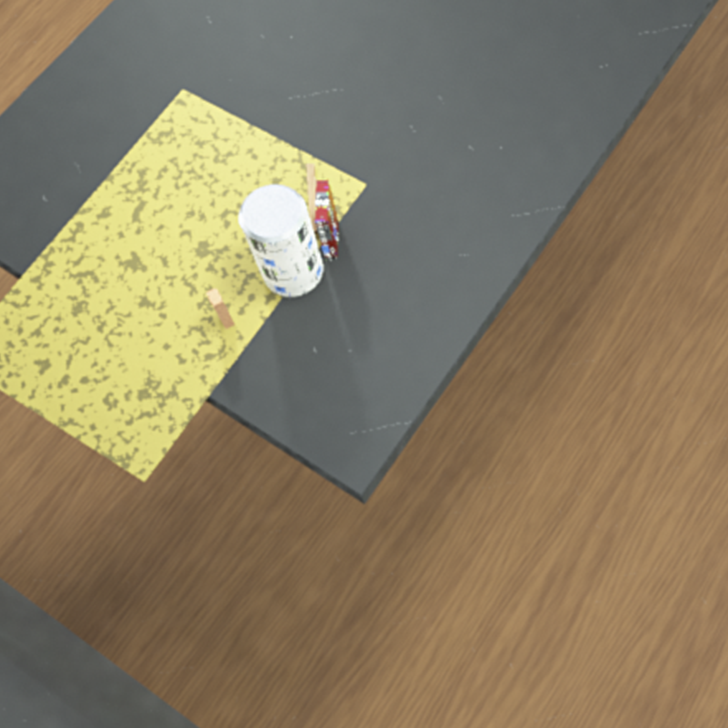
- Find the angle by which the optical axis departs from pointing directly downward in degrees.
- About 24 degrees
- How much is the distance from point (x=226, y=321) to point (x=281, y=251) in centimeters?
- About 11 cm
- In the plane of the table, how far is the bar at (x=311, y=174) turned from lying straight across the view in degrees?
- About 86 degrees
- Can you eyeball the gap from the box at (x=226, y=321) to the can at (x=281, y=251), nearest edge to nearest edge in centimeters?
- About 5 cm
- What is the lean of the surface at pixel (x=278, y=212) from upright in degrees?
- About 90 degrees
